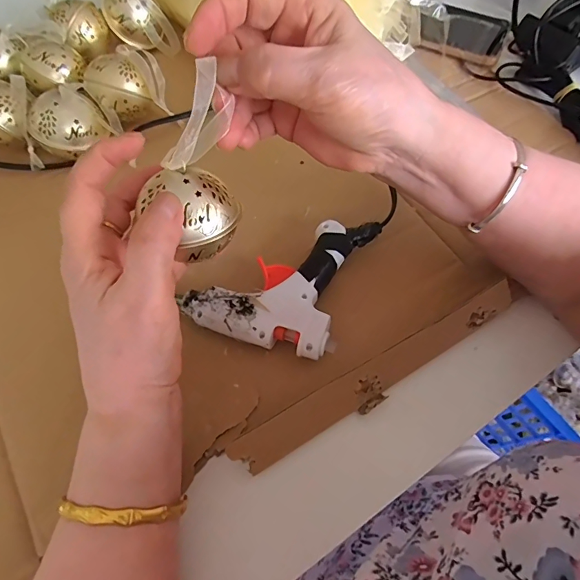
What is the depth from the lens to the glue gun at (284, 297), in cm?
30.5
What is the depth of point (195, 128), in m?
0.195
